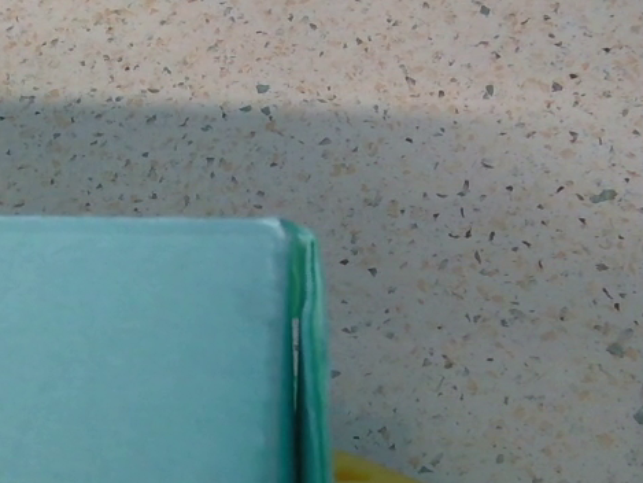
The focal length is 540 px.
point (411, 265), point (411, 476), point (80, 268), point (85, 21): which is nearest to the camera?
point (80, 268)

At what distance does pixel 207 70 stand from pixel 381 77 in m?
0.059

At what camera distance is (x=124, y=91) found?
0.183 m

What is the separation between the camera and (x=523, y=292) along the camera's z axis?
5.90 inches

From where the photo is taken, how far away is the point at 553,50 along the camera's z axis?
0.587 ft

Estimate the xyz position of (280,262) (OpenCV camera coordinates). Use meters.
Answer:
(-0.005, 0.003, 0.064)

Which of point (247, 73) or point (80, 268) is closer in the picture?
point (80, 268)

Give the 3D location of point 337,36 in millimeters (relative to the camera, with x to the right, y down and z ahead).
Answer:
(5, -69, 186)

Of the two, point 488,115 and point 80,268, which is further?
point 488,115

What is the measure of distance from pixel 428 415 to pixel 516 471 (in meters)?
0.025

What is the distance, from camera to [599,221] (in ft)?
0.513

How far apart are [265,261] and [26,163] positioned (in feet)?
0.483

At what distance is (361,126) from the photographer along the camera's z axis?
0.172 meters

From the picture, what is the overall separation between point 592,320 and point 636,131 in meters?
0.061

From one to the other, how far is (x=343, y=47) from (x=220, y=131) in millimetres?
50

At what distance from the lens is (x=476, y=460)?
0.440 ft

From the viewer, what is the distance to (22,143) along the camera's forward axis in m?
0.178

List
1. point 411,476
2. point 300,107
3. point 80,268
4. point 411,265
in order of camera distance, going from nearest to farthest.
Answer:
point 80,268
point 411,476
point 411,265
point 300,107

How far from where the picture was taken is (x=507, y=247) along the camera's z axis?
0.508ft

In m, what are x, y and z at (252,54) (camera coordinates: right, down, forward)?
(-0.024, -0.064, 0.186)

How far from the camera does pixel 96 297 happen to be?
0.060 metres
